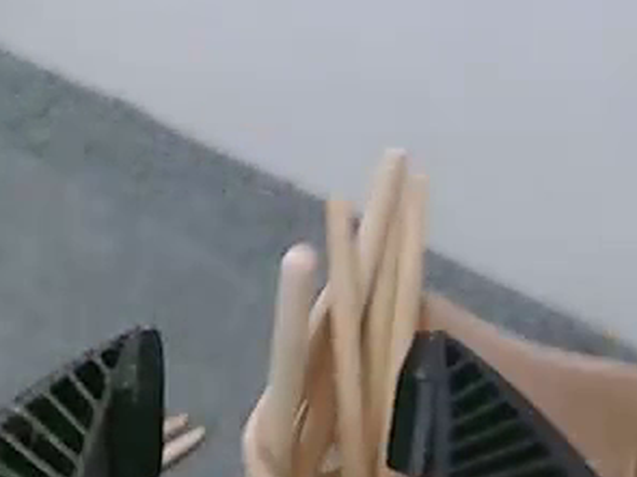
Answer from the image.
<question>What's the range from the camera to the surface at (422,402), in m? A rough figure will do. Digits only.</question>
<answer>0.11</answer>
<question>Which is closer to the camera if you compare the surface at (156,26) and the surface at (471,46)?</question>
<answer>surface at (471,46)</answer>
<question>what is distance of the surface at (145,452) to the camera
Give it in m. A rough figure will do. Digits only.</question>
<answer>0.12</answer>
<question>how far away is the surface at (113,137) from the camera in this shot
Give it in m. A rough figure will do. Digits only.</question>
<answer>0.49</answer>
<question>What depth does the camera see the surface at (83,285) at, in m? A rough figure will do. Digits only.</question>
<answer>0.40</answer>
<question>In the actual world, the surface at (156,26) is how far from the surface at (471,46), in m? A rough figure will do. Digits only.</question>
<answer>0.18</answer>
